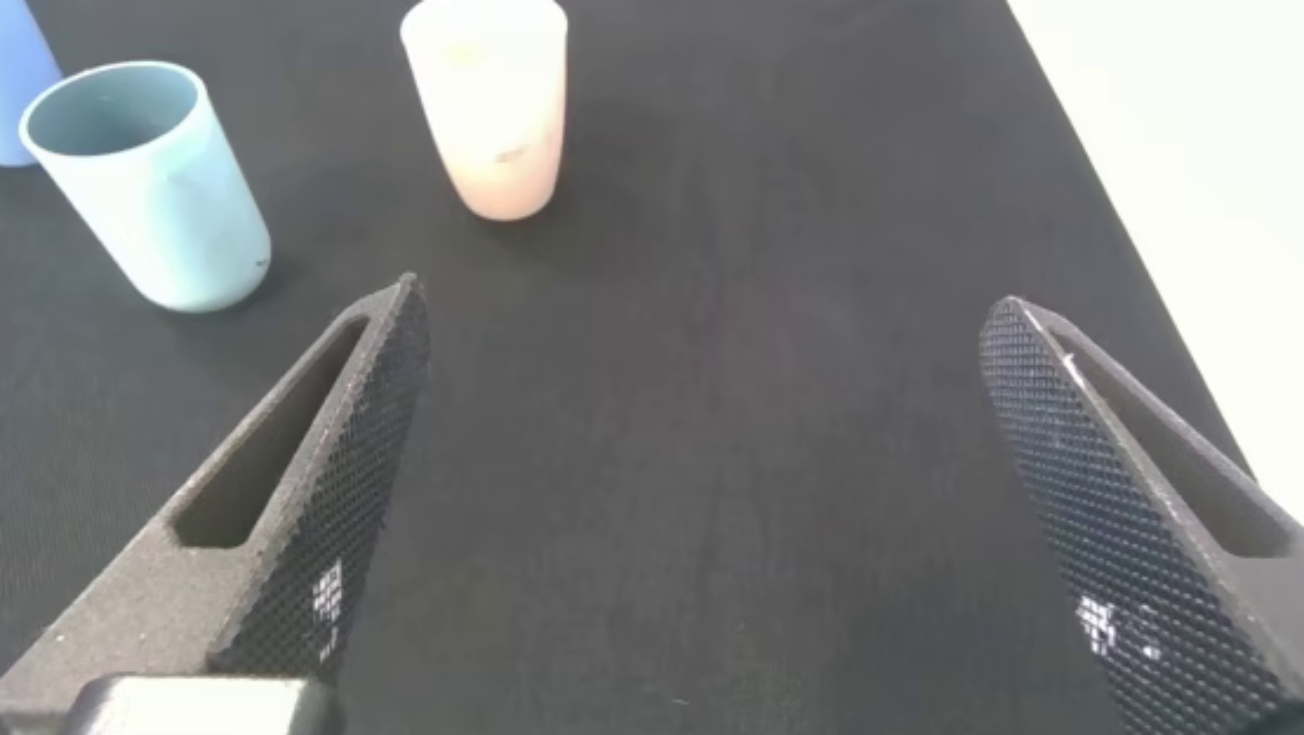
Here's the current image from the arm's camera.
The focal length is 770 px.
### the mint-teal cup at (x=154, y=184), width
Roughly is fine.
approximately 3 inches

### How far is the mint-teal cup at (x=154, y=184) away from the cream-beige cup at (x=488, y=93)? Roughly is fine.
approximately 6 inches

